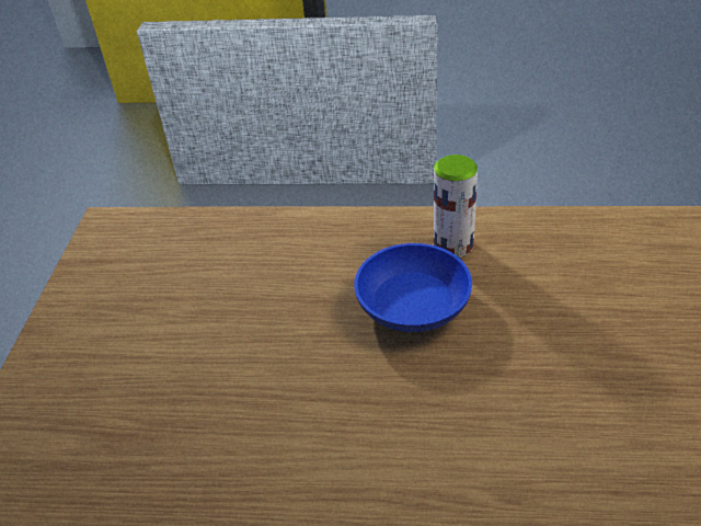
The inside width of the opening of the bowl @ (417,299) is 13.4 centimetres.
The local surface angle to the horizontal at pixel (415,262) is 49°.
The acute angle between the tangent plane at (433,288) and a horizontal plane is 0°.
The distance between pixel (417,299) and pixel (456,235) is 9.9 centimetres.
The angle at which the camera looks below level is 42°.
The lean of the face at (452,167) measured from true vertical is 90°.
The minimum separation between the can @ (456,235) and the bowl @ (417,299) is 1.9 centimetres.
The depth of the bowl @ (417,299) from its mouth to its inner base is 3.1 centimetres.
